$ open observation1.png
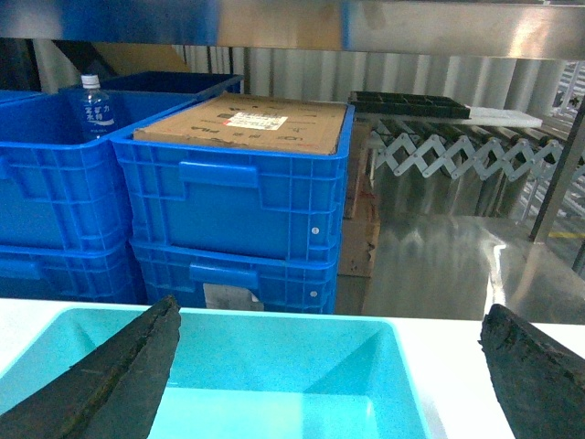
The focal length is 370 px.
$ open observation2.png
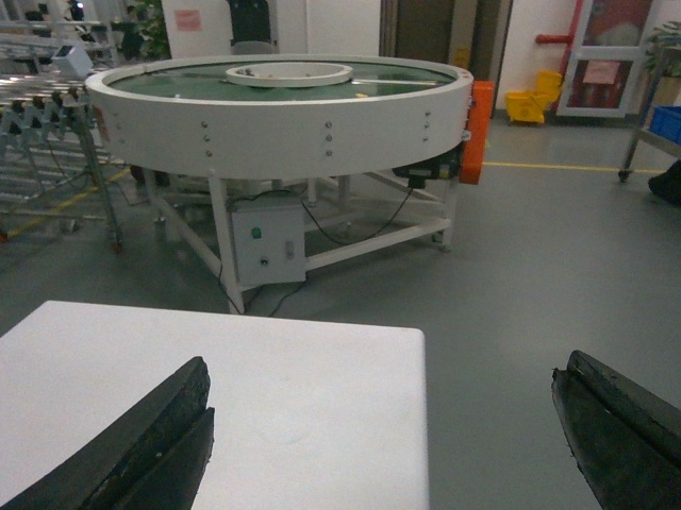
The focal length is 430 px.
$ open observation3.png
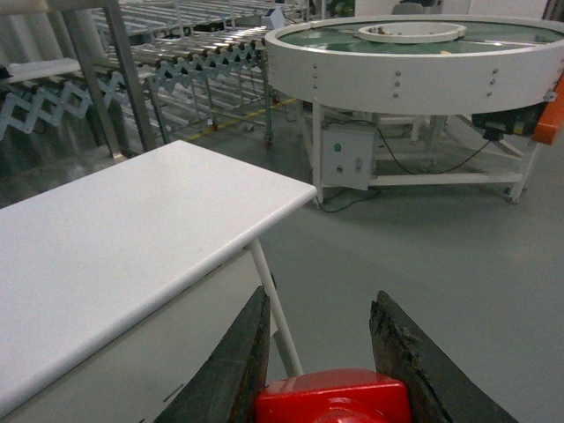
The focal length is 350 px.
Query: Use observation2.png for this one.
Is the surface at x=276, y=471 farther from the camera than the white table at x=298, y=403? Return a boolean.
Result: False
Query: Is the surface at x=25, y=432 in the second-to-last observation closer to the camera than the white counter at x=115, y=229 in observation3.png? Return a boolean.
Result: True
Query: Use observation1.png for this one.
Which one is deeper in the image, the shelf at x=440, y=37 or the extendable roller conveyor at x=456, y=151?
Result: The extendable roller conveyor.
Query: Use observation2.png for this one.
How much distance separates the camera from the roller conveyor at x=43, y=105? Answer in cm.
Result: 173.1 cm.
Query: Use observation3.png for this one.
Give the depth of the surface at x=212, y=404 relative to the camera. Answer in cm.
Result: 6.1 cm.
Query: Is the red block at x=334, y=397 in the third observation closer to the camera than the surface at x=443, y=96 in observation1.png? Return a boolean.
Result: True
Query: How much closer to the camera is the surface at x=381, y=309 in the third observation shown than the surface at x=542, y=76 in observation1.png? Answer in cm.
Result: 170.4 cm.
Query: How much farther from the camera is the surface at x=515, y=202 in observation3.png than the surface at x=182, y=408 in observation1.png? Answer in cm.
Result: 163.6 cm.
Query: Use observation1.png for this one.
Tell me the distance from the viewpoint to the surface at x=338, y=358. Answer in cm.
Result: 36.0 cm.
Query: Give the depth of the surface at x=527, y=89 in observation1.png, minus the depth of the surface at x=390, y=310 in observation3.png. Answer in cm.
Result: 172.6 cm.
